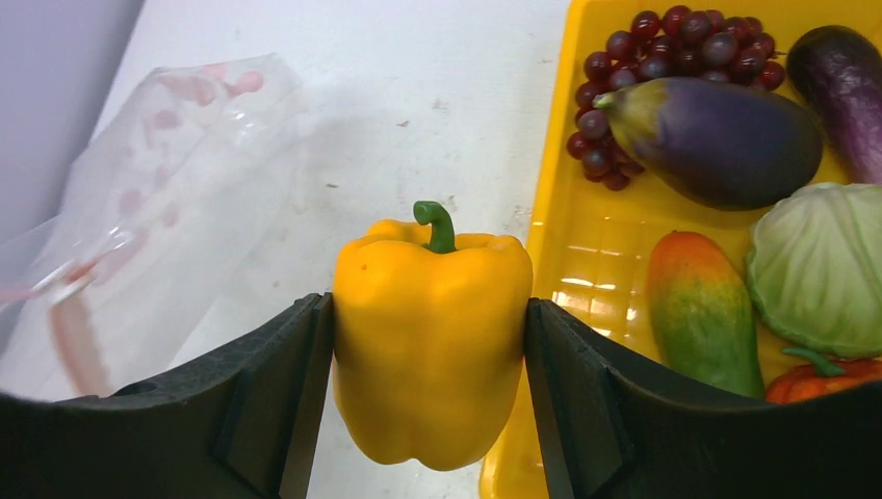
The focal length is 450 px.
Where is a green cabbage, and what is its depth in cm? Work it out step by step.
Position in the image: (815, 238)
Opposite edges: (813, 184), (813, 349)
Span in the image = 349 - 184 = 165 px
Physical span ≈ 9.3 cm
Distance = focal length × physical span / span in the image = 450 × 9.3 / 165 = 25.4 cm
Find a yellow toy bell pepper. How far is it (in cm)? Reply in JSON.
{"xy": [433, 286], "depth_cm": 12.8}
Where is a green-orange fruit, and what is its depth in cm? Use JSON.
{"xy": [696, 291], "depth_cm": 26.2}
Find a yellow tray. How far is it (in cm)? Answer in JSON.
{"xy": [598, 228], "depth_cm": 34.6}
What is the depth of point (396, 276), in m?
0.13
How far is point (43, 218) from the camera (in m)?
0.59
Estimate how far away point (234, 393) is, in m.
0.07
